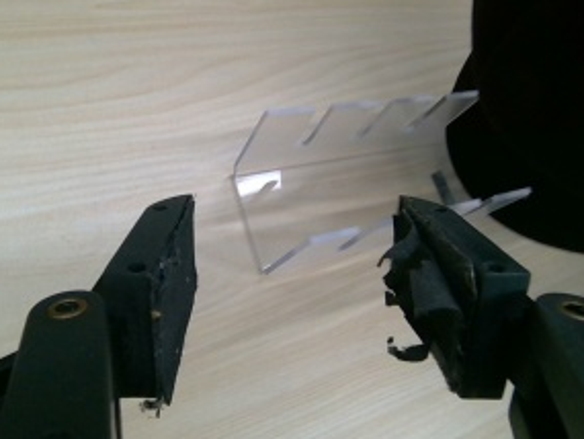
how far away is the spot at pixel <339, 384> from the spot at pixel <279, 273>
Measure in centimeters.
7 cm
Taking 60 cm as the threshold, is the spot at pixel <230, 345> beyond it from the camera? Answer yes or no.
No
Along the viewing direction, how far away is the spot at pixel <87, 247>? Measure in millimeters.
223 mm
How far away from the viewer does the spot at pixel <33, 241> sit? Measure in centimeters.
21 cm
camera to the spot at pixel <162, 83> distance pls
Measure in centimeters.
27 cm
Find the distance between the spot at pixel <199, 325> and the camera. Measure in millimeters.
232 mm
